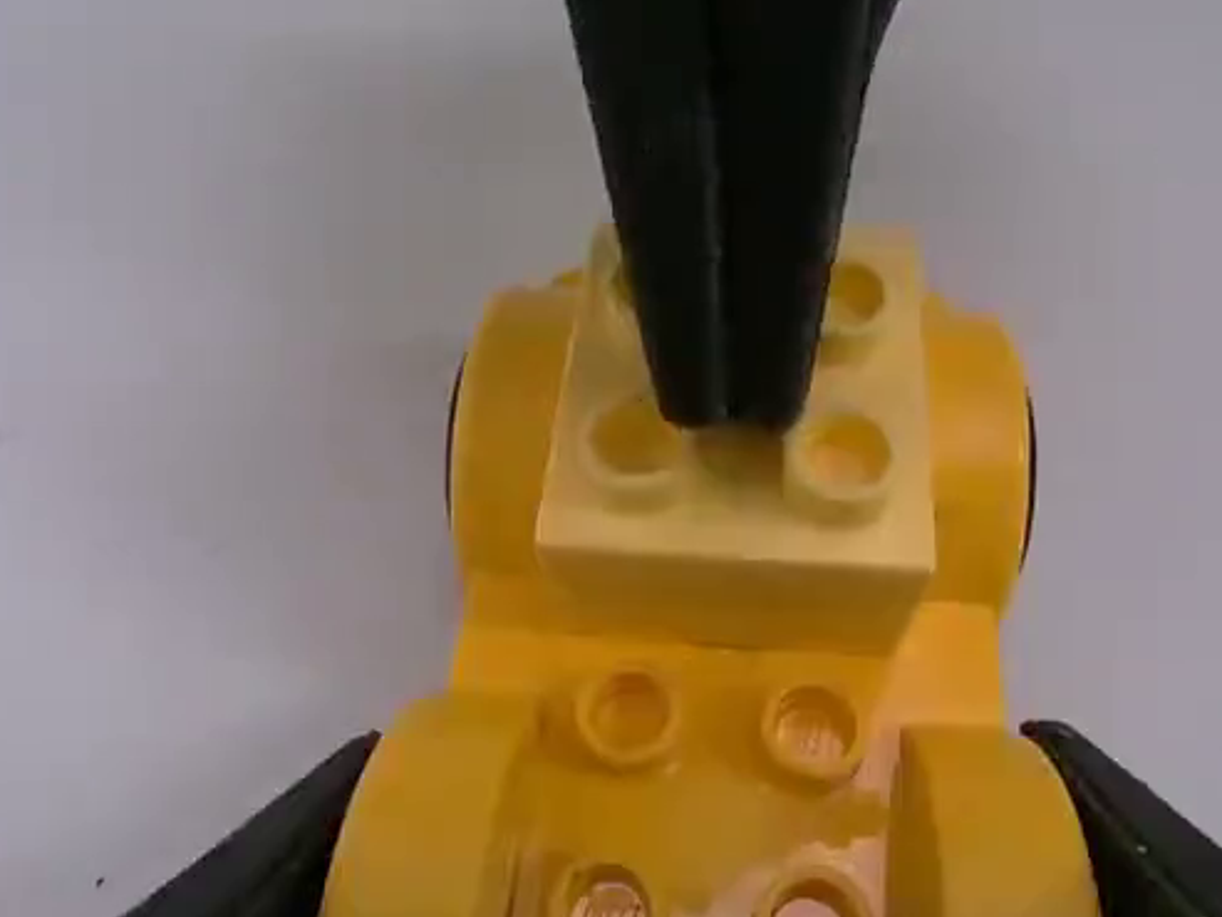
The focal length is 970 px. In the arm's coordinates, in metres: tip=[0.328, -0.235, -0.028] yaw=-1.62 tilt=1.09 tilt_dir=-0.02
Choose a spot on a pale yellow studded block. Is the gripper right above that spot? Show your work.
Pale yellow studded block: at (737, 576)
Where the gripper would land: (707, 781)
Error right in the picture ≈ 0.004 m
Error up in the picture ≈ 0.008 m
Picture right, in the arm's axes = (cos(yaw), sin(yaw)) = (cos(-1.62), sin(-1.62)) = (-0.049, -0.999)
Picture up, in the arm's axes = (-sin(yaw), cos(yaw)) = (0.999, -0.049)
Move = error right × picture right + error up × picture up = 0.004 × (-0.049, -0.999) + 0.008 × (0.999, -0.049) = (0.008, -0.004) m
Target = tip + move = (0.328, -0.235) + (0.008, -0.004) = (0.336, -0.239) m
Length of the move = √(0.008² + (-0.004)²) = 0.009 m
Lined up (within 0.02 m)? 0.009 < 0.02, so yes
